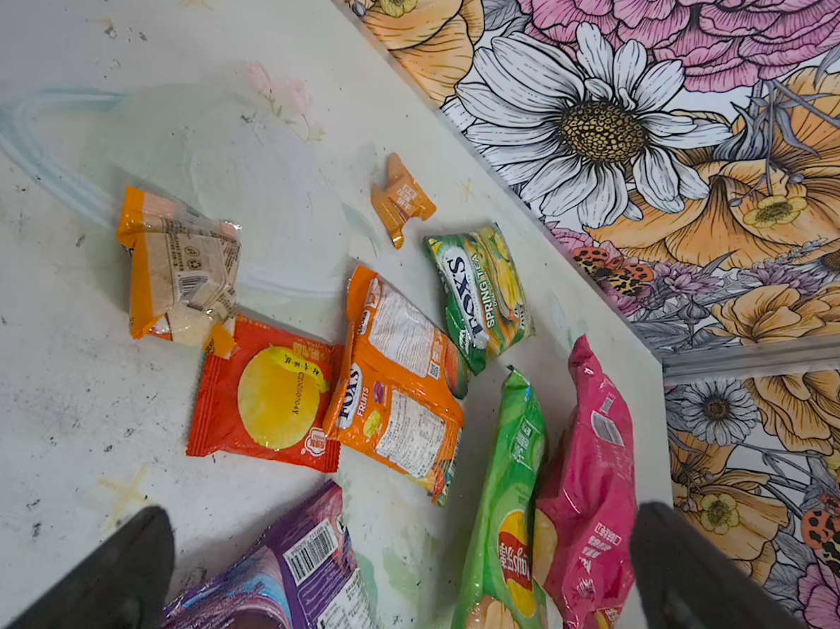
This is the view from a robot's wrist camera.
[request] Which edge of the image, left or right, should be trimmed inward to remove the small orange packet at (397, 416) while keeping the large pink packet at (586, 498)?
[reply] left
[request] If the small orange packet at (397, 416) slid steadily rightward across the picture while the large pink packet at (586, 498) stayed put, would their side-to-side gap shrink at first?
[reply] yes
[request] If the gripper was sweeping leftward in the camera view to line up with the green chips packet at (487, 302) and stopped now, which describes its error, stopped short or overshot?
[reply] overshot
